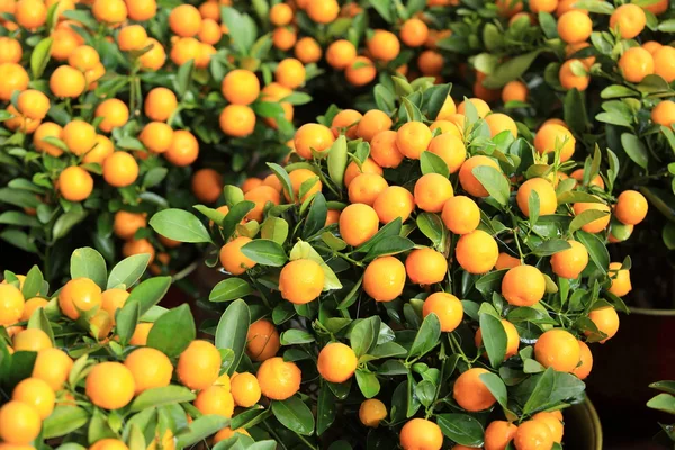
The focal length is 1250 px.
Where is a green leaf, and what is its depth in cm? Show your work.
Position in the image: (234, 331)
Edge pixels: (230, 374), (237, 299)
Size in the image = √((237 − 230)² + (374 − 299)²) = 75 px
True size ≈ 6.4 cm
Distance = focal length × true size / size in the image = 1250 × 6.4 / 75 = 106.7 cm
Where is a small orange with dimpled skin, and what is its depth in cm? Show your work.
Position in the image: (473, 392)
Edge pixels: (464, 372), (482, 410)
Size in the image = √((482 − 464)² + (410 − 372)²) = 42 px
True size ≈ 3.4 cm
Distance = focal length × true size / size in the image = 1250 × 3.4 / 42 = 101.2 cm
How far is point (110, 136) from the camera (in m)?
1.441
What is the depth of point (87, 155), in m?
1.388
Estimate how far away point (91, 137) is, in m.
1.379
